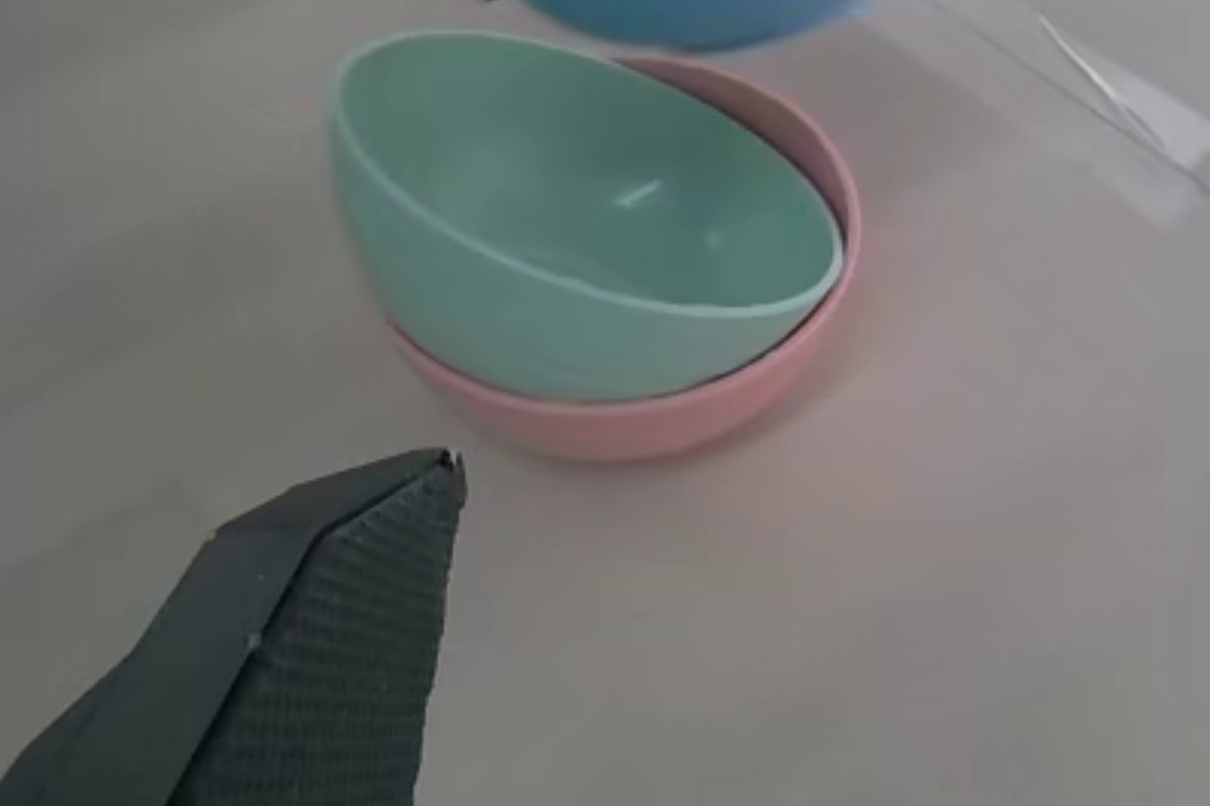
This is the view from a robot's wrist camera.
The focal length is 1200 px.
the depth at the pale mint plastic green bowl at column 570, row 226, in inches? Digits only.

13.9

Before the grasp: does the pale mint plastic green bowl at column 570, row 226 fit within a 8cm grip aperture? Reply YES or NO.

NO

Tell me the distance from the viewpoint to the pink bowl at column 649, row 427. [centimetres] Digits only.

29.6

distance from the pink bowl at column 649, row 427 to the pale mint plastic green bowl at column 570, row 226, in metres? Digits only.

0.085

